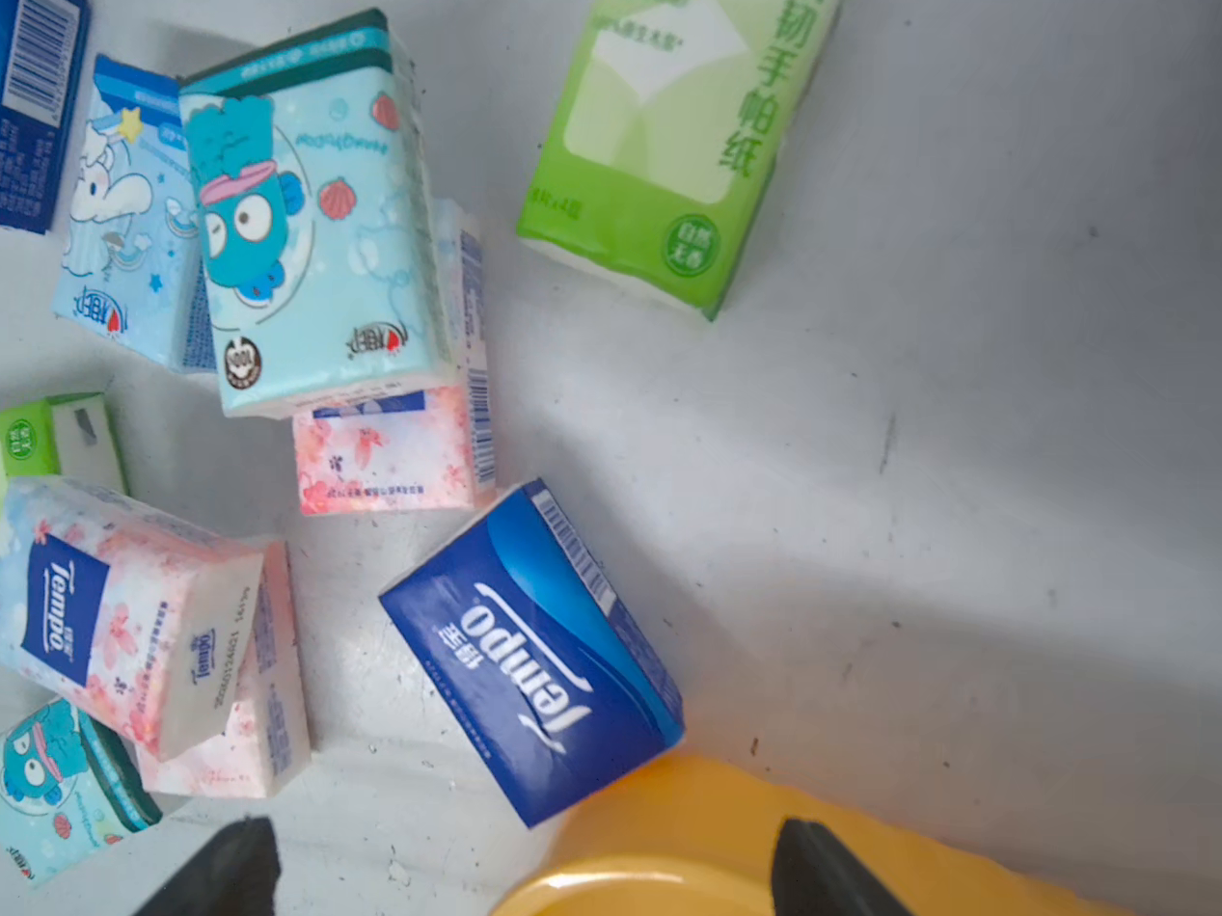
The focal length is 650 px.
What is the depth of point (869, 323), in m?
0.161
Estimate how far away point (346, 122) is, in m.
0.140
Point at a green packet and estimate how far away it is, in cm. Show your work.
Pixel: (713, 16)
Endpoints: (578, 47), (788, 123)
Span in the image = √((788 − 578)² + (123 − 47)²) = 223 px
Physical span ≈ 4.9 cm
Distance = focal length × physical span ÷ span in the image = 650 × 4.9 ÷ 223 = 14.3 cm
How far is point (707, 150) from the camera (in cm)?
14.1
